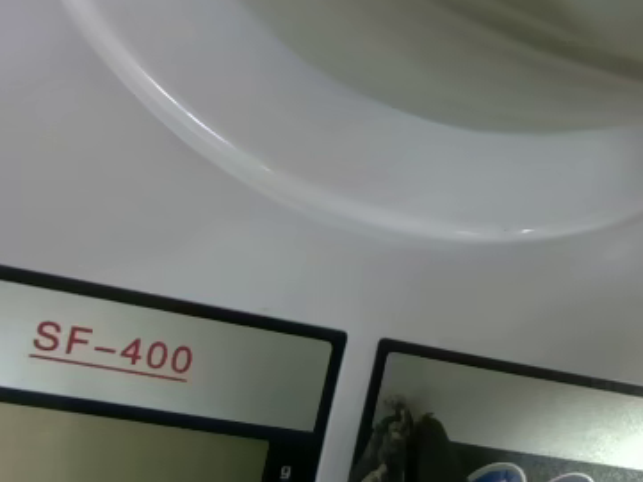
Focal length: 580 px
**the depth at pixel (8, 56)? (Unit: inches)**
3.8 inches

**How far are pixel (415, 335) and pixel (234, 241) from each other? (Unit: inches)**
1.3 inches

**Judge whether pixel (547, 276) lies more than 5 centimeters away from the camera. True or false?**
true

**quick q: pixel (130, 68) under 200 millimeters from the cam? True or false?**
true

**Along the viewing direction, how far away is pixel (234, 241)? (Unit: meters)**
0.097 meters

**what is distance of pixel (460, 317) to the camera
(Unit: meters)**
0.099 meters

